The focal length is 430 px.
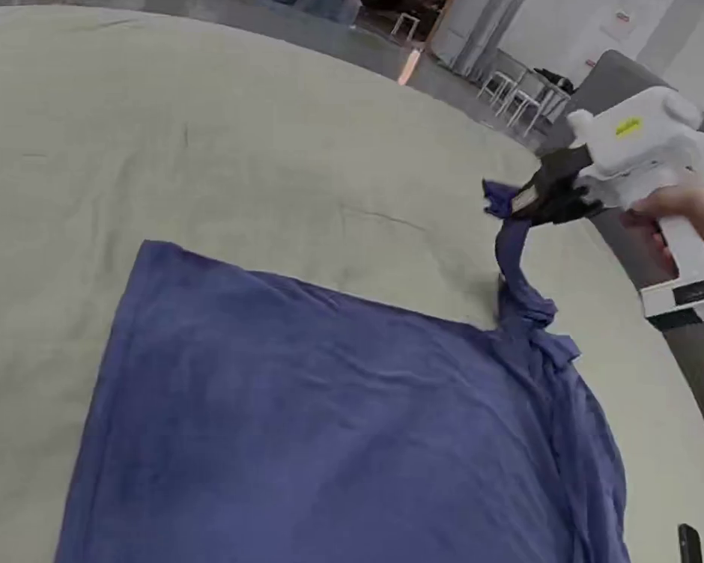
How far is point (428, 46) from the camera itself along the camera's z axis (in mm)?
6526

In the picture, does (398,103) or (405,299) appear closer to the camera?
(405,299)

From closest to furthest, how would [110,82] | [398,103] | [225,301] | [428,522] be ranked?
[428,522]
[225,301]
[110,82]
[398,103]

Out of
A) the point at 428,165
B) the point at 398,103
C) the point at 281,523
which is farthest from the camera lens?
the point at 398,103

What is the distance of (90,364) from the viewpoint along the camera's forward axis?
0.245m

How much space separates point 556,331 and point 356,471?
0.426 meters

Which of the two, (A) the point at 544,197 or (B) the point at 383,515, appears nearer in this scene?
(B) the point at 383,515

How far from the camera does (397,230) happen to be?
0.546m

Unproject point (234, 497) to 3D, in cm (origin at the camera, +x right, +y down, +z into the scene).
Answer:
(-6.9, 13.0, 22.7)

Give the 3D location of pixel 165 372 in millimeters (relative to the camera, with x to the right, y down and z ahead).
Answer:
(-127, 60, 267)

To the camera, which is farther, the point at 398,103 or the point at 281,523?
the point at 398,103

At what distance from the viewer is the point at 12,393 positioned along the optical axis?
0.668 feet

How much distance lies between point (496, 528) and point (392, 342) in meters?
0.189

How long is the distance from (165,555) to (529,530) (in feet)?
0.988

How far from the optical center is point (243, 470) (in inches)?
9.56

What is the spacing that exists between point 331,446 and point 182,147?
0.394 m

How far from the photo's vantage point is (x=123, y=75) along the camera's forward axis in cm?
59.3

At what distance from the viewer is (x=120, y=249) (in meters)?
0.328

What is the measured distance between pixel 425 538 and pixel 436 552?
14 mm

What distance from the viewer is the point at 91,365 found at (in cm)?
24.5

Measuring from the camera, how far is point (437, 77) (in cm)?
516.3

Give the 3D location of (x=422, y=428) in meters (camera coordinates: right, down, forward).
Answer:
(0.062, 0.118, 0.337)

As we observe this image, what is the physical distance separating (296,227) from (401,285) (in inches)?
4.96
